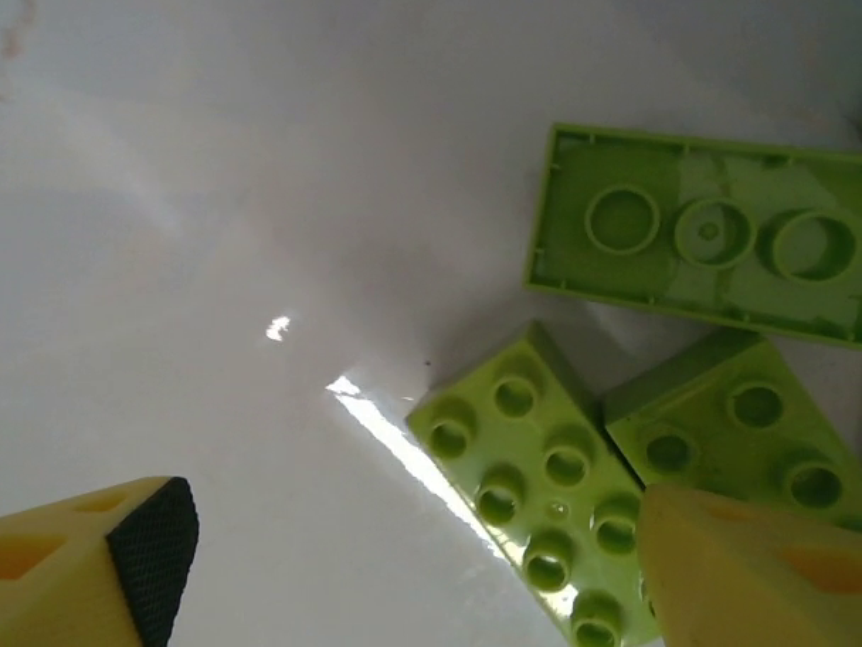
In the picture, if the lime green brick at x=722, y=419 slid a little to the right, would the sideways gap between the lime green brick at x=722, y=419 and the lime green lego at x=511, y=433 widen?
Yes.

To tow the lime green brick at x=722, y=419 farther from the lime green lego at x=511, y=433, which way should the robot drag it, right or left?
Right.

